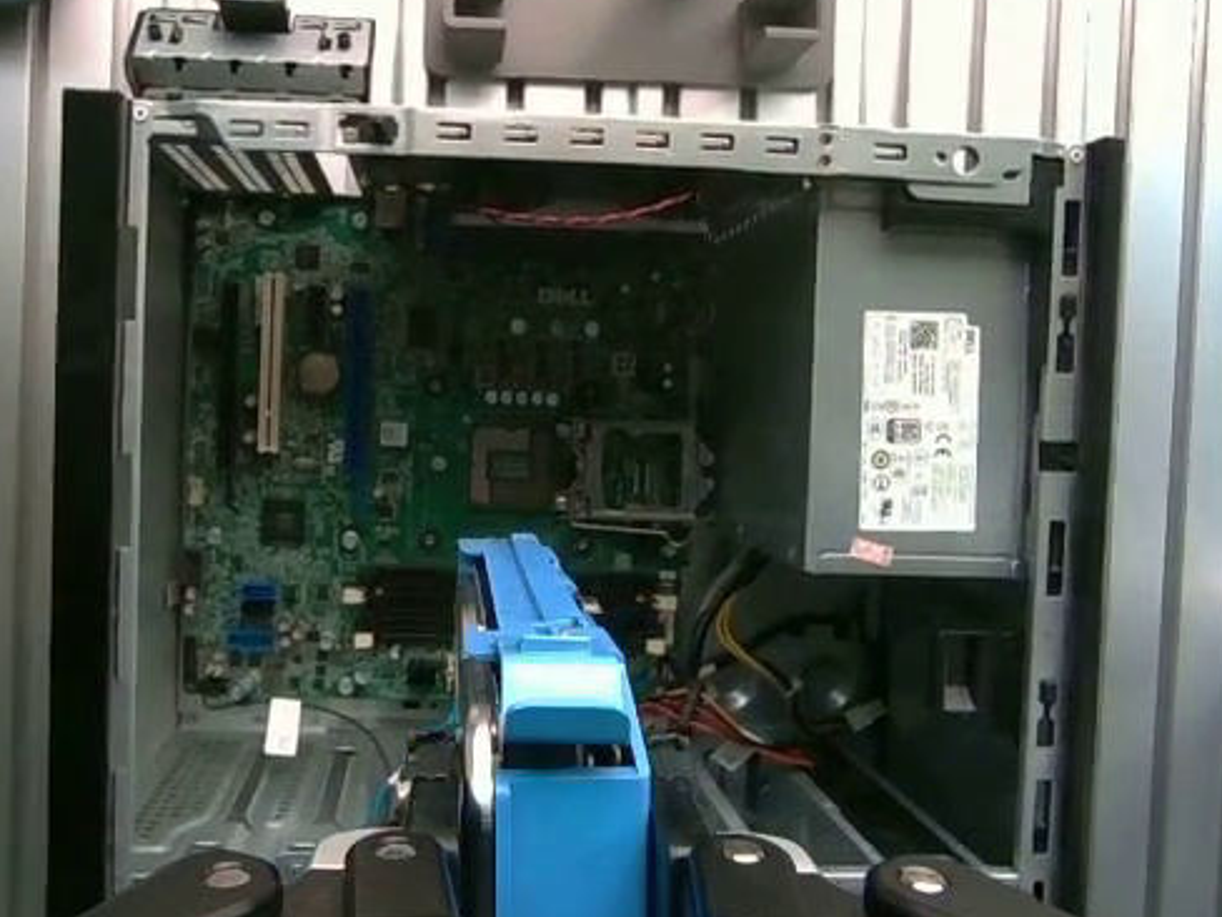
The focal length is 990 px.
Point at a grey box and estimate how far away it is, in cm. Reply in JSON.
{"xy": [807, 264], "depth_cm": 35.8}
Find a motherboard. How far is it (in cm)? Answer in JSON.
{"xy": [416, 377], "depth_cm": 48.3}
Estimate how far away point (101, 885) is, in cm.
32.4
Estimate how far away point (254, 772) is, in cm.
43.7
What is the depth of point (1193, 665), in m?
0.522
